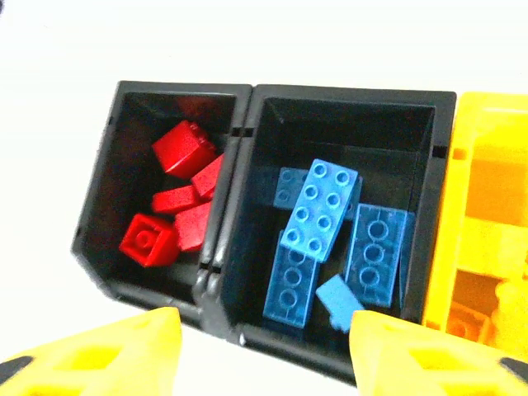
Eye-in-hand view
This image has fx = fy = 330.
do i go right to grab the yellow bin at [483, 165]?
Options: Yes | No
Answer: Yes
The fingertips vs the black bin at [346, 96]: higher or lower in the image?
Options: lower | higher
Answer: lower
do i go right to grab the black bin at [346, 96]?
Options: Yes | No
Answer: Yes
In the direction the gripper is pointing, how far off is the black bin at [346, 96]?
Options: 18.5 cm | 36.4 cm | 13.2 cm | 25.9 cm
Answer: 13.2 cm
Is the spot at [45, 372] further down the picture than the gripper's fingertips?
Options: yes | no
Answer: yes
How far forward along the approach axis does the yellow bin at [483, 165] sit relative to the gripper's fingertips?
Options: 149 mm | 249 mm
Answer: 149 mm
